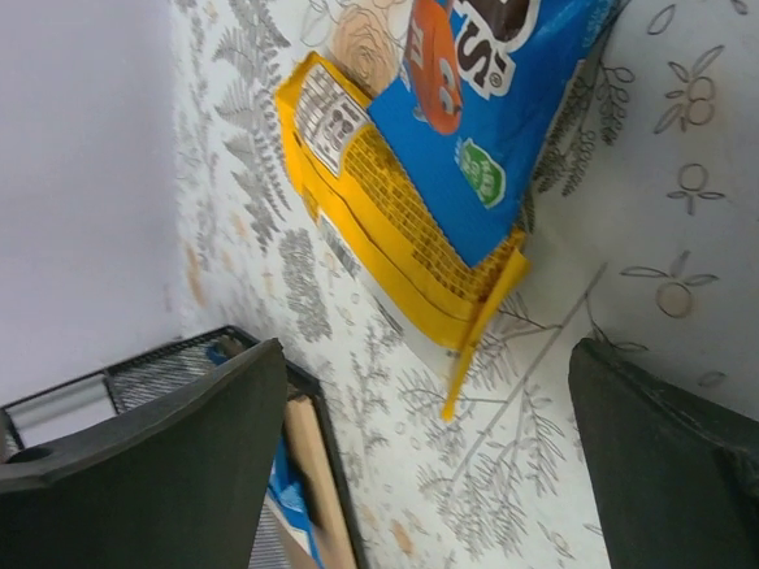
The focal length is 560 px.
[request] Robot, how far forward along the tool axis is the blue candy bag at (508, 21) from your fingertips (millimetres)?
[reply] about 22 mm
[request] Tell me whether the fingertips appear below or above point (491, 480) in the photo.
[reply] above
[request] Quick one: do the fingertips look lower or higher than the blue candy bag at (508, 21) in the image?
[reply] lower
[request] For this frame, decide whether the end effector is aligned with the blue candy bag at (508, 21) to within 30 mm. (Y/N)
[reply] N
